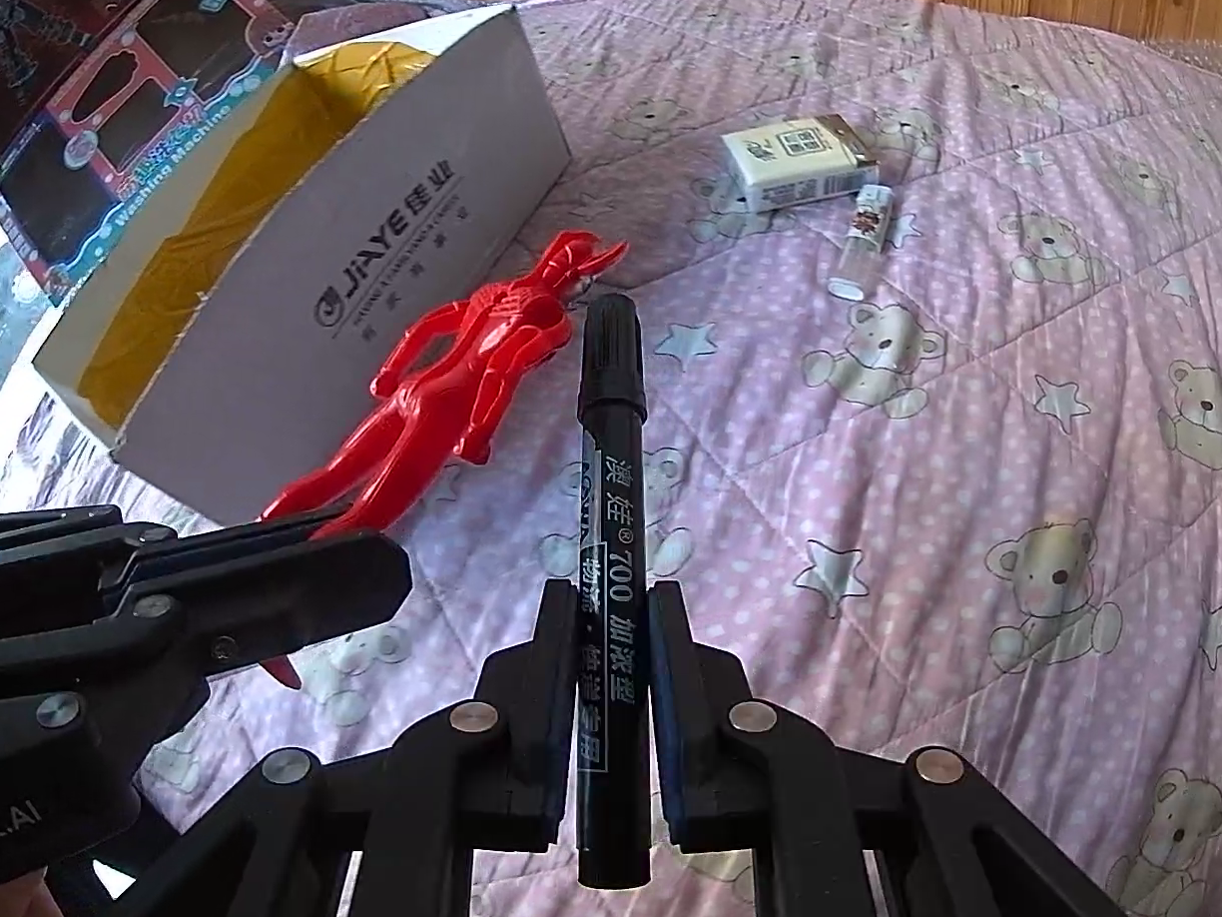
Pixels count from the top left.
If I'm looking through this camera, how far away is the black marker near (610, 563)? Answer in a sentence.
The depth of the black marker near (610, 563) is 12.0 cm.
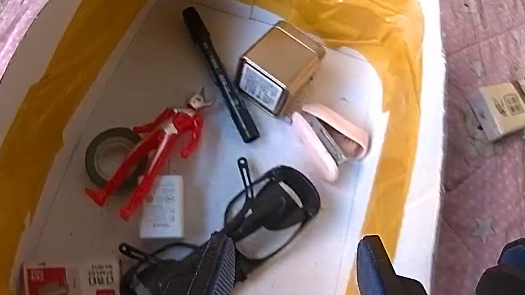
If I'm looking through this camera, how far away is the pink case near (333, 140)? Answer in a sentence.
The depth of the pink case near (333, 140) is 29.2 cm.
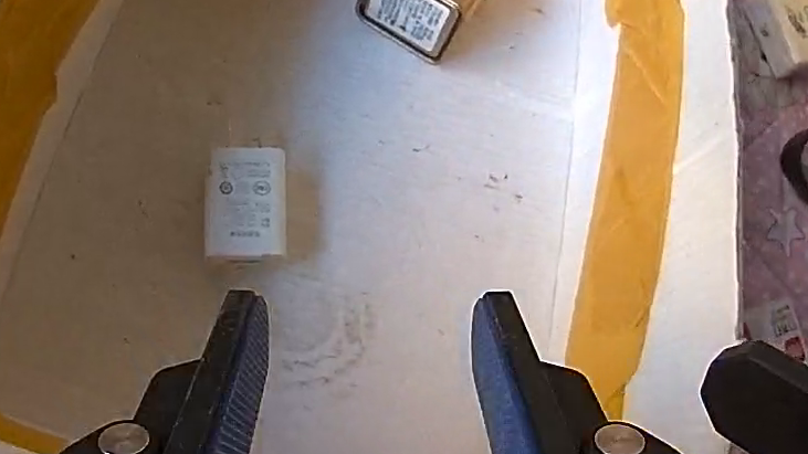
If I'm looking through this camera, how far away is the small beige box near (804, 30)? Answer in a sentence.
The depth of the small beige box near (804, 30) is 33.7 cm.
